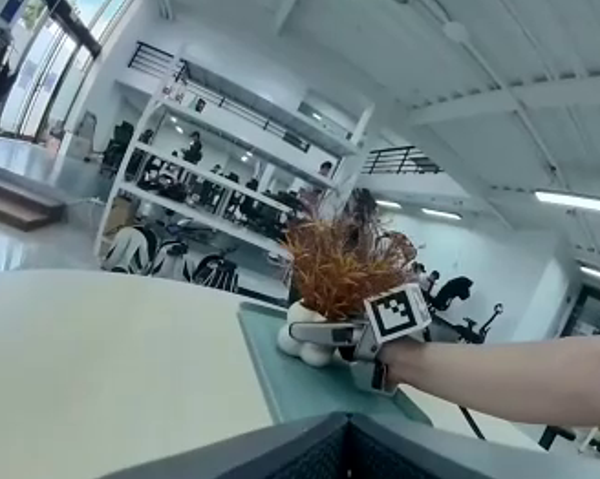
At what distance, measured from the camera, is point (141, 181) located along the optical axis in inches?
94.90

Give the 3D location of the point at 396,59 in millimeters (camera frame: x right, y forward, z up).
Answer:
(930, 2562, 1916)

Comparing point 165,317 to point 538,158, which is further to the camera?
point 538,158

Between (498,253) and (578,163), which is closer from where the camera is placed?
(578,163)

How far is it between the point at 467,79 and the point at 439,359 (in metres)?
2.944

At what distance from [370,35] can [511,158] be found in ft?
7.433

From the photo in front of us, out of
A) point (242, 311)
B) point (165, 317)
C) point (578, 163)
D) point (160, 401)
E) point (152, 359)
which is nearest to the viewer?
point (160, 401)

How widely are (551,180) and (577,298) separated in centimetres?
306.3

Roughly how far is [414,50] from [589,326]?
5647 millimetres

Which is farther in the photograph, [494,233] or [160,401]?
[494,233]

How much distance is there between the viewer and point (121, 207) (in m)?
2.205

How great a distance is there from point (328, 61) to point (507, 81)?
195.4 centimetres

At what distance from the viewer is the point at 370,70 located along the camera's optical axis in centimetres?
298.0

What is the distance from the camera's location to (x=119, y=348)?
0.280m

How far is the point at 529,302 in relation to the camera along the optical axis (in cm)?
339.3

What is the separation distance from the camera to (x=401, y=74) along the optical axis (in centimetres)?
274.4

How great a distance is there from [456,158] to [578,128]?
75.44 inches

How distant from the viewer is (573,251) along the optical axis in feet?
11.470

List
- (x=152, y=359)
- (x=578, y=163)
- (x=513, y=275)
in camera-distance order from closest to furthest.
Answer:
(x=152, y=359)
(x=578, y=163)
(x=513, y=275)

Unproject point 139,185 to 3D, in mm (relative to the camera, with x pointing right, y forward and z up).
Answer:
(-1449, 2404, 508)

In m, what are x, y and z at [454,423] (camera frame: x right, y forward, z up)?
(0.270, 0.377, -0.327)

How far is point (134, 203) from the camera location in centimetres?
237.2

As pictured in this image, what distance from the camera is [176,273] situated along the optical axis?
2223 mm
